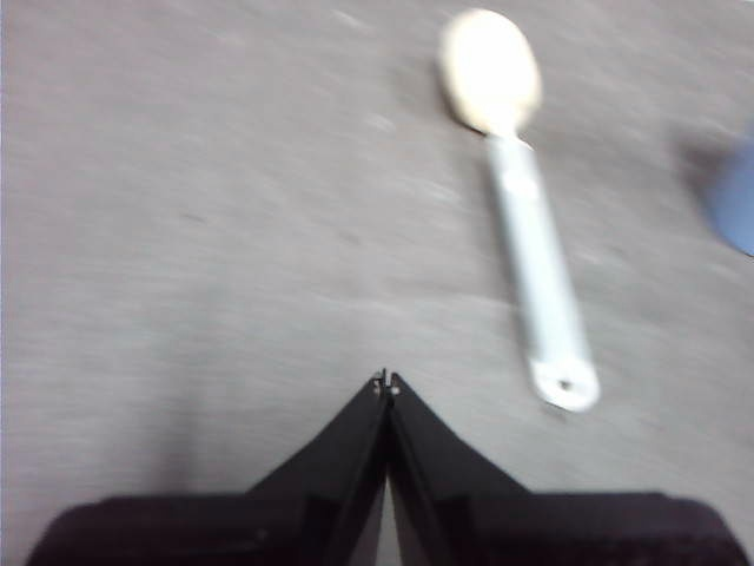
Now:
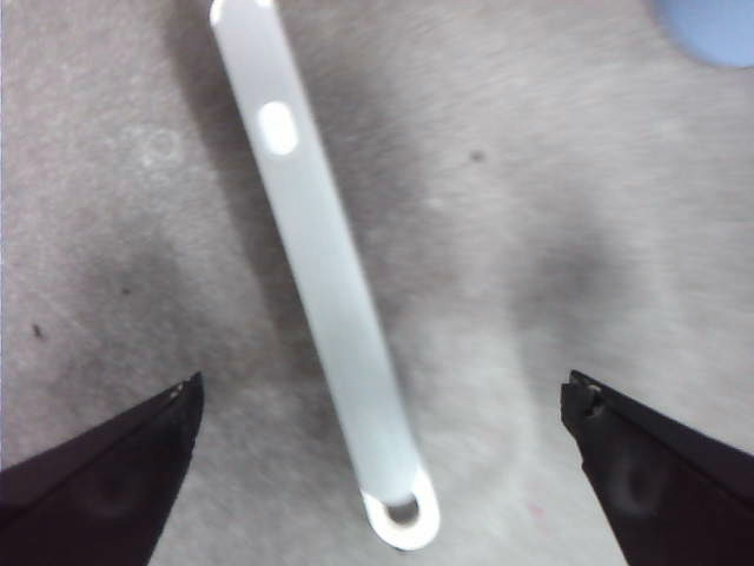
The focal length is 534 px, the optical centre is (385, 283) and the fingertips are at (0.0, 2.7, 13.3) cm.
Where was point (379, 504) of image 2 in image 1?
[555, 371]
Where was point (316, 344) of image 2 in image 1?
[526, 282]
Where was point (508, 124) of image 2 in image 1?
[633, 241]
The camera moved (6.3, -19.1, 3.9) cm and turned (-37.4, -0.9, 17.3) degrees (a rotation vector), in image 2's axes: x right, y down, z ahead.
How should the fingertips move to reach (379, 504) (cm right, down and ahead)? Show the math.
In image 1: (555, 371)
Lens distortion: small
Corrected for the turn = (555, 371) rotated by (37.4, 0.9, -17.3) degrees = (553, -67)
Shift in y = -67 − 504 = -571 px
Pixels from centre = -67 − 283 = -350 px
Depth = (focal length × move down − pixels from centre × move ahead) ÷ shift = (534 × (-19.1) − (-350) × 3.9) ÷ (-571) = (-10199.4 − (-1365)) ÷ (-571) = -8834.4 ÷ (-571) = 15.5 cm
Right of the camera = (x − centre x) × depth ÷ focal length = (379 − 385) × 15.5 ÷ 534 = -0.2 cm
Down from the camera = (y − centre y) × depth ÷ focal length = (504 − 283) × 15.5 ÷ 534 = 6.4 cm
Offset = (right, down, depth) − fingertips = (-0.2, 6.4, 15.5) − (0.0, 2.7, 13.3) = (-0.2, 3.7, 2.2) cm
Would the fingertips close on that exact spot? no
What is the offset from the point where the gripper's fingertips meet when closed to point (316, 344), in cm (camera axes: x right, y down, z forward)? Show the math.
In image 1: (526, 282)
Lens distortion: small
Corrected for the turn = (526, 282) rotated by (37.4, 0.9, -17.3) degrees = (505, -186)
Shift in y = -186 − 344 = -530 px
Pixels from centre = -186 − 283 = -469 px
Depth = (focal length × move down − pixels from centre × move ahead) ÷ shift = (534 × (-19.1) − (-469) × 3.9) ÷ (-530) = (-10199.4 − (-1829.1)) ÷ (-530) = -8370.3 ÷ (-530) = 15.8 cm
Right of the camera = (x − centre x) × depth ÷ focal length = (316 − 385) × 15.8 ÷ 534 = -2.0 cm
Down from the camera = (y − centre y) × depth ÷ focal length = (344 − 283) × 15.8 ÷ 534 = 1.8 cm
Offset = (right, down, depth) − fingertips = (-2.0, 1.8, 15.8) − (0.0, 2.7, 13.3) = (-2.0, -0.9, 2.5) cm
Would the fingertips close on that exact spot? no
